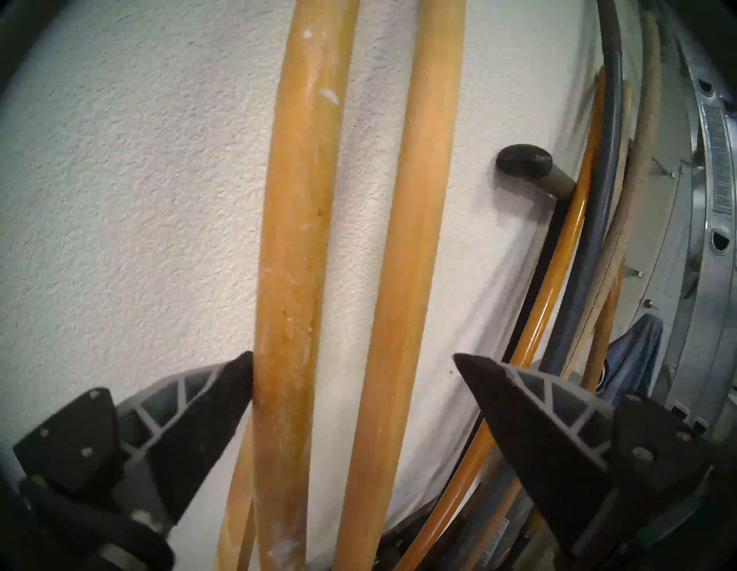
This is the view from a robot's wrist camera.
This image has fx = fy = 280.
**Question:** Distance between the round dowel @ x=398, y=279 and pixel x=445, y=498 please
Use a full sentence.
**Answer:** The round dowel @ x=398, y=279 and pixel x=445, y=498 sit about 29.9 centimetres from each other.

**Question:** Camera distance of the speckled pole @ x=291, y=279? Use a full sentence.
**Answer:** The z-distance from the camera to the speckled pole @ x=291, y=279 is 8.4 centimetres.

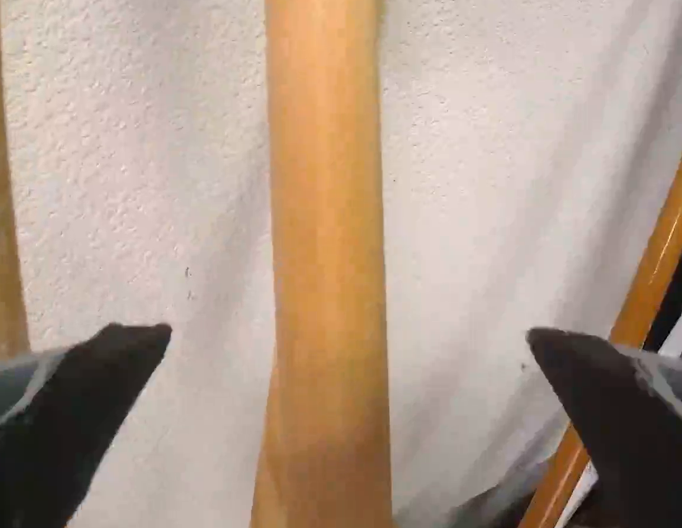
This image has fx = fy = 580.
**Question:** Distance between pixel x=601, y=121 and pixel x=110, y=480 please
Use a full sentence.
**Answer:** Pixel x=601, y=121 and pixel x=110, y=480 sit about 46.7 centimetres from each other.

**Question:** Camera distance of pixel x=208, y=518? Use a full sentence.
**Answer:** The z-distance from the camera to pixel x=208, y=518 is 46.3 centimetres.

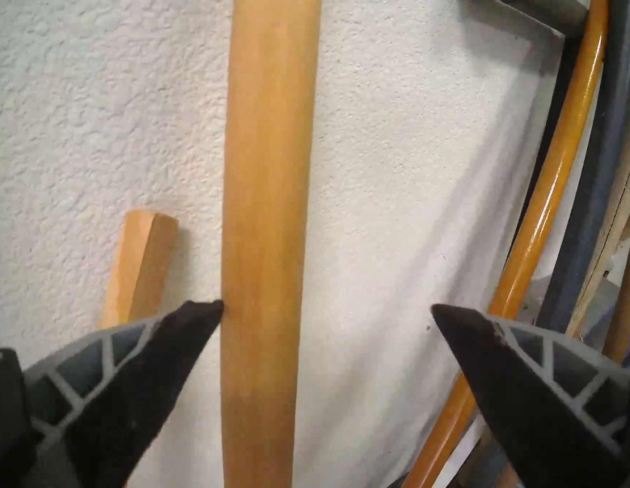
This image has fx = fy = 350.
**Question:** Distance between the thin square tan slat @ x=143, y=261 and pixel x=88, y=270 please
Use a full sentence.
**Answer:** The thin square tan slat @ x=143, y=261 and pixel x=88, y=270 sit about 4.3 centimetres from each other.

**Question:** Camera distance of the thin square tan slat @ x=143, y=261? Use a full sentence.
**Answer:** The z-distance from the camera to the thin square tan slat @ x=143, y=261 is 16.6 centimetres.

